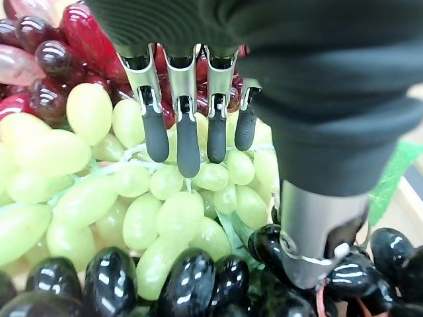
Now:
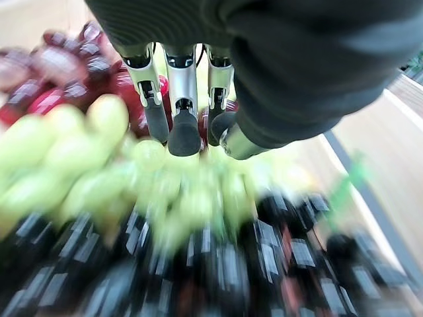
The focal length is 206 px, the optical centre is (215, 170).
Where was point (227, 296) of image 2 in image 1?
out of view
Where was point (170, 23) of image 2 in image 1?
on the gripper
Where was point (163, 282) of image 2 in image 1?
out of view
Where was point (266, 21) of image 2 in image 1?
on the gripper
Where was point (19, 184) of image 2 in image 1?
out of view
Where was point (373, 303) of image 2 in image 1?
out of view
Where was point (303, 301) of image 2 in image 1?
out of view
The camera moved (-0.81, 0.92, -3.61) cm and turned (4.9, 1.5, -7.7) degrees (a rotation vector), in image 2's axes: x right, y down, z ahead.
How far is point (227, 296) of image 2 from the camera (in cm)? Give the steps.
Match in image 1: out of view, so can't triangulate
Depth: about 9.3 cm
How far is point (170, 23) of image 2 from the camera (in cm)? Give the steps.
Match in image 1: it moves with the camera, so can't triangulate
Depth: about 6.3 cm
